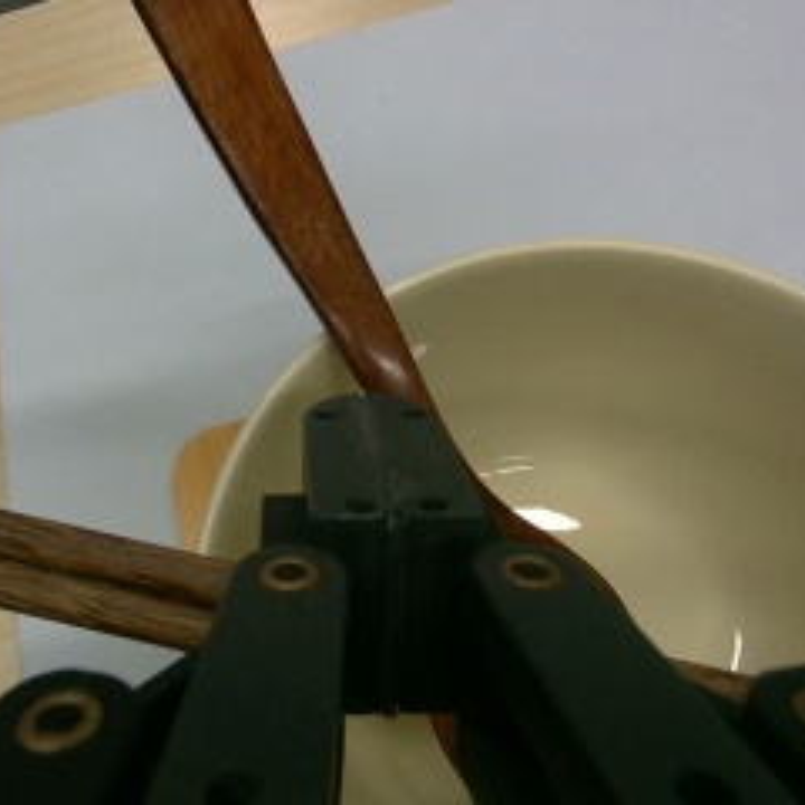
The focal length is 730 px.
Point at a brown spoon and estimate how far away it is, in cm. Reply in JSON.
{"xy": [209, 38], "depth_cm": 10.9}
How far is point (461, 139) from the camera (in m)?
0.222
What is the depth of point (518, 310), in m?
0.132
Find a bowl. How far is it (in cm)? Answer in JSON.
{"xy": [689, 414], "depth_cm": 13.9}
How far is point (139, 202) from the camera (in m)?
0.227
